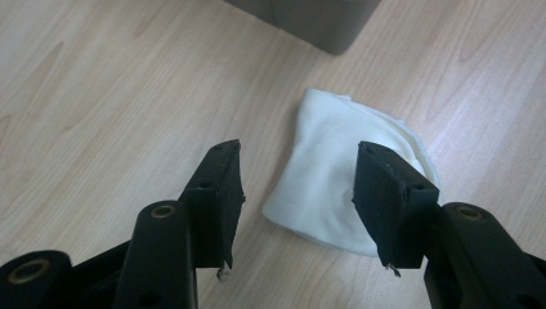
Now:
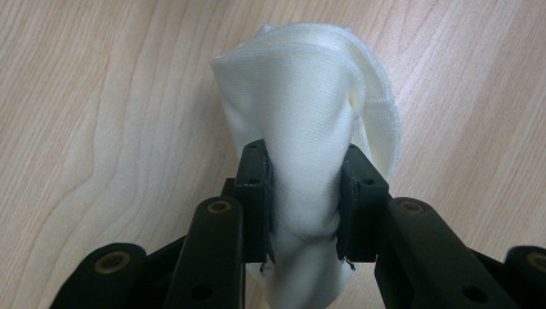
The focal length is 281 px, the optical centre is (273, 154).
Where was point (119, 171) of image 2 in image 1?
hidden
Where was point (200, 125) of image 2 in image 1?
[274, 158]
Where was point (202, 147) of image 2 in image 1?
[273, 174]
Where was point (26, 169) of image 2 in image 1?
[151, 173]
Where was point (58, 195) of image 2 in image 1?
[168, 194]
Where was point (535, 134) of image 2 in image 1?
[542, 197]
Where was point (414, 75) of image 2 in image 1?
[438, 139]
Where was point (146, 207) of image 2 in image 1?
hidden
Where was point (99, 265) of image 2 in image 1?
on the gripper
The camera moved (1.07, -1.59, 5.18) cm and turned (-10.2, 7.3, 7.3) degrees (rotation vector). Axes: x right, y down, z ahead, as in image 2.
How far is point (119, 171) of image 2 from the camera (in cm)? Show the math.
Match in image 1: hidden, so can't triangulate
Estimated depth ≈ 14.2 cm
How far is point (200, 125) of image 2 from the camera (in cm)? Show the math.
Match in image 1: (274, 158)
Lens distortion: small
Without the rotation = (274, 158) rotated by (10.2, -7.3, -7.3) degrees = (235, 110)
Disparity in x = 235 - 200 = 35 px
Pixels from centre = 235 - 273 = -38 px
Depth = (focal length * move right - pixels from centre * move ahead) / disparity = (281 * 1.07 - (-38) * 5.18) / 35 = (300.67 - (-196.84)) / 35 = 497.51 / 35 = 14.2 cm
